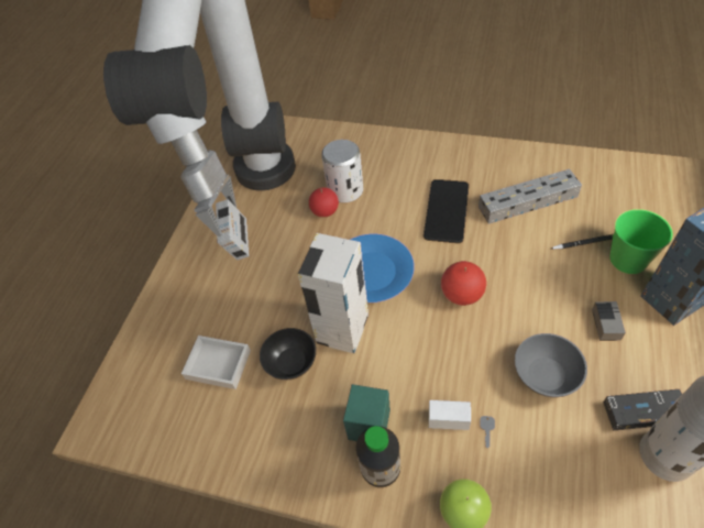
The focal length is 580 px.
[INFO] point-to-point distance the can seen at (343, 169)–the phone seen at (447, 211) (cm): 21.8
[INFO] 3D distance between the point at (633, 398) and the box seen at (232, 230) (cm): 65.5
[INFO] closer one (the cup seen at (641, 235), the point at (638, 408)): point at (638, 408)
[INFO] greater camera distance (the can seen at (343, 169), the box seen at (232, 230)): can
